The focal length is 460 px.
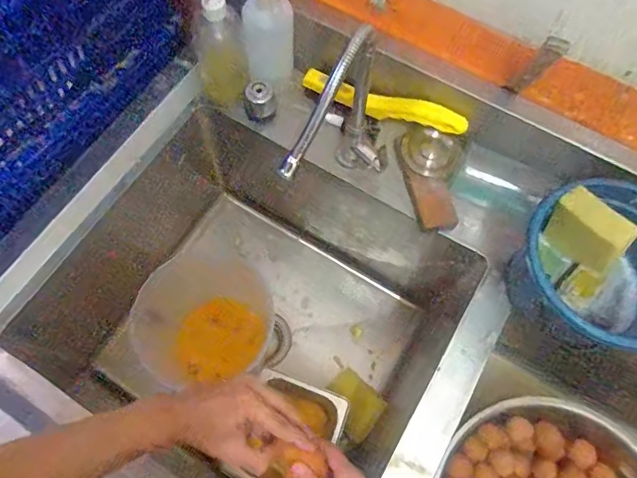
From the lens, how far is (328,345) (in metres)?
0.889

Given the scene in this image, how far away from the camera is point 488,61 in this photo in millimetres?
608

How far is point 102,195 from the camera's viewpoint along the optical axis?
0.651 metres

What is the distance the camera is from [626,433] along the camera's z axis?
743mm

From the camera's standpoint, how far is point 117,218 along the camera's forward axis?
684mm

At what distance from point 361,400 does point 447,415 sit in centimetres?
25.5

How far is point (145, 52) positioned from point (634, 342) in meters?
0.702

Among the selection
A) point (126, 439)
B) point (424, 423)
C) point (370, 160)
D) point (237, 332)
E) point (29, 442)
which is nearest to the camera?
point (29, 442)

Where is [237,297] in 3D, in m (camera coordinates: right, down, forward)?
(-0.163, 0.117, 0.919)

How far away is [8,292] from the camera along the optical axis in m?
0.585

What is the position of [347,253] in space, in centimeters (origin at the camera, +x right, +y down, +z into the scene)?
(5.4, 2.9, 89.8)

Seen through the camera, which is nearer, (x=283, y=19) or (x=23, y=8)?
(x=23, y=8)

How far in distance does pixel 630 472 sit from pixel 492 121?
57.1 centimetres

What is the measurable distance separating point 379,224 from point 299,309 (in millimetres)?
222

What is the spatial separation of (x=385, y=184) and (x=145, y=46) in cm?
39.9

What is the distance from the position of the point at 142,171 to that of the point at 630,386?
814mm

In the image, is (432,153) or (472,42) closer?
(472,42)

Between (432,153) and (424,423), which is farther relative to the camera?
(432,153)

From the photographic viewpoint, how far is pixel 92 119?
0.635 meters

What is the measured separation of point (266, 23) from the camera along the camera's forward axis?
61.8 cm

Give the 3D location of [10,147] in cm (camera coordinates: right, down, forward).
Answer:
(-37.5, -11.2, 54.0)

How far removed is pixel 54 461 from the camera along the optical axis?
382mm

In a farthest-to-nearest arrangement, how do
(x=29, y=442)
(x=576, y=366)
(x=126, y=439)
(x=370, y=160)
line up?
(x=576, y=366), (x=370, y=160), (x=126, y=439), (x=29, y=442)
